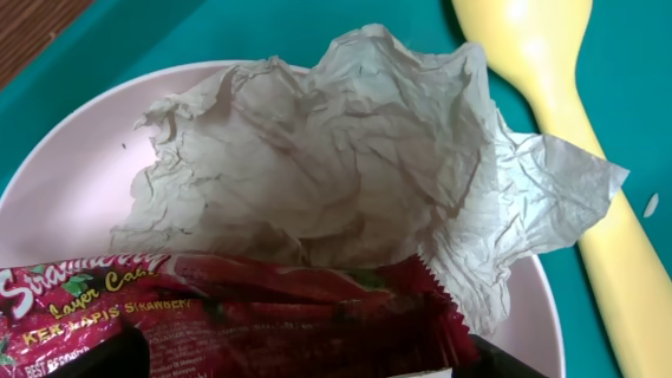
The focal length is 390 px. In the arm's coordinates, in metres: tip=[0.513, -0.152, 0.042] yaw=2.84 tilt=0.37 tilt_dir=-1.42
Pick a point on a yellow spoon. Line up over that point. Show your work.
Yellow spoon: pixel (618, 269)
Where the gripper would land: (298, 349)
Offset right in the image: about 0.088 m
Offset up in the image: about 0.016 m
Image right, in the arm's axes = (cos(yaw), sin(yaw)) = (cos(2.84), sin(2.84)) = (-0.955, 0.297)
Image up, in the arm's axes = (-sin(yaw), cos(yaw)) = (-0.297, -0.955)
Move = offset right * image right + offset up * image up = 0.088 * (-0.955, 0.297) + 0.016 * (-0.297, -0.955) = (-0.089, 0.011) m
Target = tip + move = (0.513, -0.152) + (-0.089, 0.011) = (0.424, -0.141) m
Length of the move = sqrt((-0.089)^2 + 0.011^2) = 0.090 m
Lined up before the move (within 0.02 m)? 0.090 >= 0.02, so no
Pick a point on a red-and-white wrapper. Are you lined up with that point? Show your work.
Red-and-white wrapper: pixel (220, 319)
Where the gripper would land: (298, 349)
Offset right in the image: about -0.021 m
Offset up in the image: about 0.007 m
Image right, in the arm's axes = (cos(yaw), sin(yaw)) = (cos(2.84), sin(2.84)) = (-0.955, 0.297)
Image up, in the arm's axes = (-sin(yaw), cos(yaw)) = (-0.297, -0.955)
Move = offset right * image right + offset up * image up = -0.021 * (-0.955, 0.297) + 0.007 * (-0.297, -0.955) = (0.018, -0.013) m
Target = tip + move = (0.513, -0.152) + (0.018, -0.013) = (0.531, -0.165) m
Length of the move = sqrt(0.018^2 + (-0.013)^2) = 0.022 m
Lined up (within 0.02 m)? 0.022 >= 0.02, so no
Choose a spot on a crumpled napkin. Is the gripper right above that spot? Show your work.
Crumpled napkin: pixel (337, 155)
Where the gripper would land: (298, 349)
Offset right in the image: about 0.007 m
Offset up in the image: about 0.048 m
Image right, in the arm's axes = (cos(yaw), sin(yaw)) = (cos(2.84), sin(2.84)) = (-0.955, 0.297)
Image up, in the arm's axes = (-sin(yaw), cos(yaw)) = (-0.297, -0.955)
Move = offset right * image right + offset up * image up = 0.007 * (-0.955, 0.297) + 0.048 * (-0.297, -0.955) = (-0.021, -0.044) m
Target = tip + move = (0.513, -0.152) + (-0.021, -0.044) = (0.492, -0.196) m
Length of the move = sqrt((-0.021)^2 + (-0.044)^2) = 0.049 m
Lined up (within 0.02 m)? 0.049 >= 0.02, so no
